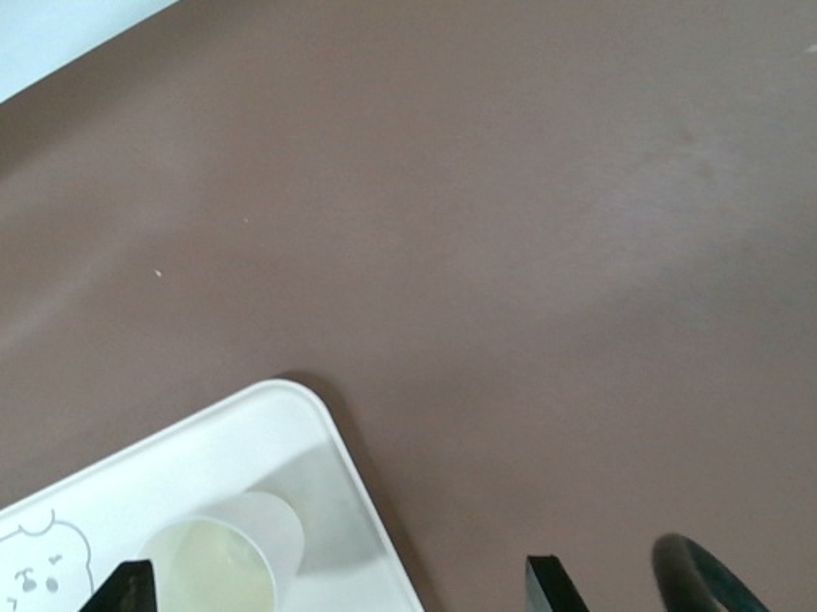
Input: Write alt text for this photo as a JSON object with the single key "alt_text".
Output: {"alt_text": "A white cup on a white tray with a cartoon animal drawing, on a brown surface, with black gripper fingers at the bottom edge."}
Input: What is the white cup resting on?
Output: The white cup is on the white tray.
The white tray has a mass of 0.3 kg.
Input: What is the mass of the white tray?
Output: 0.3 kg
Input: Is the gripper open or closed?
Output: The gripper is open.
Input: Question for the scene: gripper goes 10 cm ahead in its facing direction — is the tray @ (329, 483) still beyond it?
Output: Yep
Input: left or right of the gripper, the tray @ (329, 483)? Tell me briefly.
Output: Left, no doubt.
